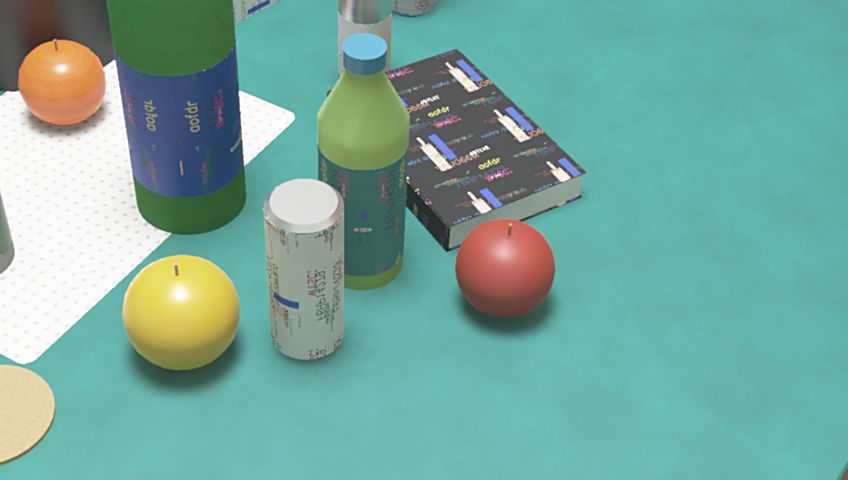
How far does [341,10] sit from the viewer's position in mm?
1101

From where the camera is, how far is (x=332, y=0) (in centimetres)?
126.2

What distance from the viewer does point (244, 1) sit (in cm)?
121.9

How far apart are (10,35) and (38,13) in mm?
32

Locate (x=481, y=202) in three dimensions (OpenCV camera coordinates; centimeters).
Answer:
(4.5, -3.0, 101.8)

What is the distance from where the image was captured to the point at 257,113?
1.13m

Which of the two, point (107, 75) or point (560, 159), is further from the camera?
point (107, 75)

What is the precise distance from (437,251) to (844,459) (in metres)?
0.34

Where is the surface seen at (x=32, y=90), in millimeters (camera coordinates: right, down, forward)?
(-323, -123, 1065)

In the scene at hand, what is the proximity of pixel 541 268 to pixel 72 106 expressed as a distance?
1.389ft

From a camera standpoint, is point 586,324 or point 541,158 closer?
point 586,324

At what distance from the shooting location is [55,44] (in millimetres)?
1067

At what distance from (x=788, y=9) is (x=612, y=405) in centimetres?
56.0

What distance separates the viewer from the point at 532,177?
1043 mm

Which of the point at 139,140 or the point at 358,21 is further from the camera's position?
the point at 358,21

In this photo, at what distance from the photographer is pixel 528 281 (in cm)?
92.5

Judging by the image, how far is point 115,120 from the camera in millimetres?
1115
